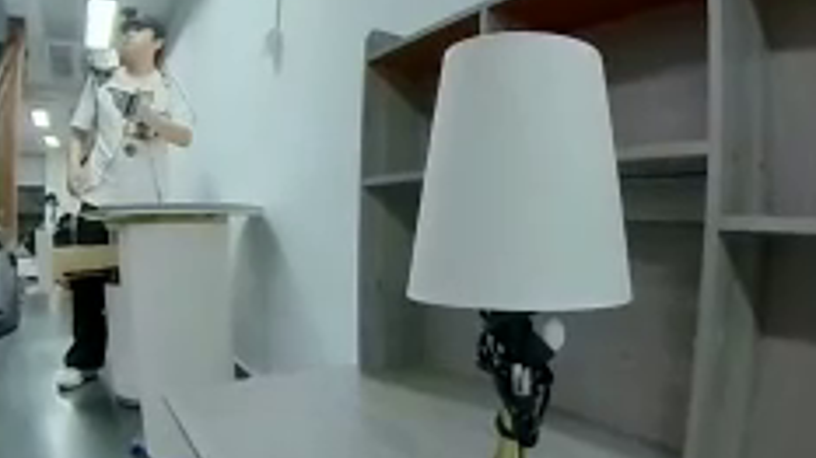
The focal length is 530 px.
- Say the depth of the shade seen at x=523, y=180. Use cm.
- The depth is 29.9 centimetres.
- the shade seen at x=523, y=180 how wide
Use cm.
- roughly 11.5 centimetres
